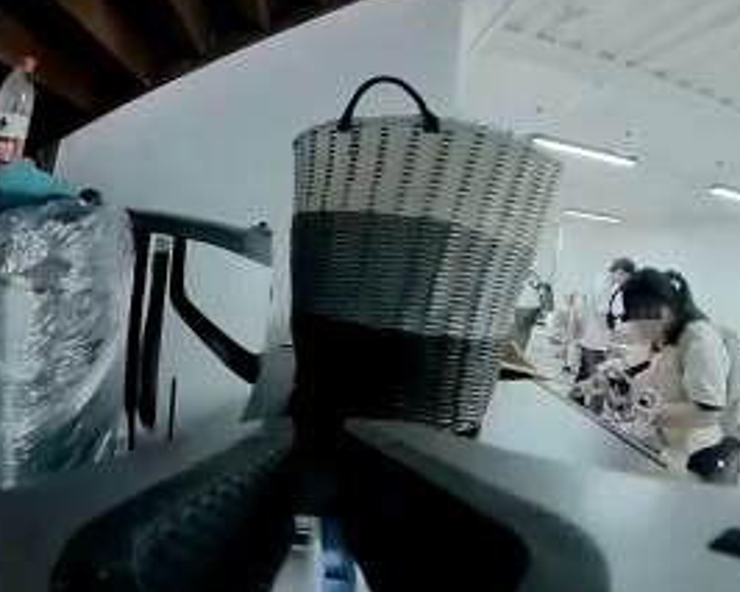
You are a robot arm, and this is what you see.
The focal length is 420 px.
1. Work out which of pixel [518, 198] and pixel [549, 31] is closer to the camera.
Pixel [518, 198].
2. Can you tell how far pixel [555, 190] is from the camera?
Around 0.61 m.
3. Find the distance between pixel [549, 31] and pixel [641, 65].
Around 0.82 m.
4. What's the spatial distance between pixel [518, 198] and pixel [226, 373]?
Around 1.04 m.
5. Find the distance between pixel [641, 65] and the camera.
Around 2.51 m.
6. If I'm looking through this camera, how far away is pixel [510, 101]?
Around 3.24 m.
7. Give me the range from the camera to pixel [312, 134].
Around 0.60 m.
